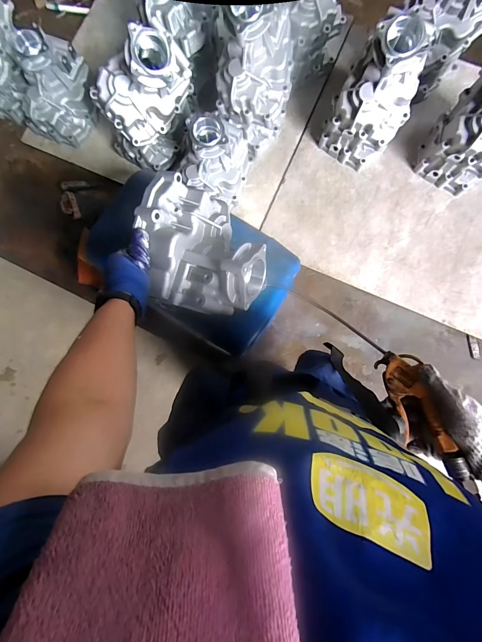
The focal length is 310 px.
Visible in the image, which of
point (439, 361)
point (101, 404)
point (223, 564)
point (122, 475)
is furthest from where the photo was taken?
point (439, 361)

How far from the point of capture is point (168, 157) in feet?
3.05

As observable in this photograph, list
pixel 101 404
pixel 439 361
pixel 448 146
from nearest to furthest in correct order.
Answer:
pixel 101 404 → pixel 448 146 → pixel 439 361

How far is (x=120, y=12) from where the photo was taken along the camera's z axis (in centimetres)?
101.7

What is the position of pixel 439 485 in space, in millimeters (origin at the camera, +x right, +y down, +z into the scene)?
(133, 110, 210)

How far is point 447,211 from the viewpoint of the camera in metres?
0.92

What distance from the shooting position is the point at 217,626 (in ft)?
0.33

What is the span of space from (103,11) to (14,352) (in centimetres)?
135.2

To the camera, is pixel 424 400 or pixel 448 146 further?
pixel 448 146

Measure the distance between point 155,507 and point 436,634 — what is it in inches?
4.95

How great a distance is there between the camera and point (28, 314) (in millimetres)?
1469

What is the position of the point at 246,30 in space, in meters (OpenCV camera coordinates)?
(0.013, -0.617, 0.666)

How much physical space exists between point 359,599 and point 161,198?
1.779ft

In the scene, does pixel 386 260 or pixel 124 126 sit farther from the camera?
pixel 386 260

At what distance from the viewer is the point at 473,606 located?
154 millimetres

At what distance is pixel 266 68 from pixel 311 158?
0.26m

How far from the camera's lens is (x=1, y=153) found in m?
0.97

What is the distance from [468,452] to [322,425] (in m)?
0.25

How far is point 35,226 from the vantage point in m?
0.94

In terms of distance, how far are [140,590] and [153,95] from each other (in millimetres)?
951

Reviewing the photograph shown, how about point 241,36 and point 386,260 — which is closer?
point 241,36

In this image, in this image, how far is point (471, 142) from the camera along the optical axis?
0.74 metres

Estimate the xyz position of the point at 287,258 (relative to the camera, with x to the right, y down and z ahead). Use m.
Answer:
(0.103, -0.140, 0.696)
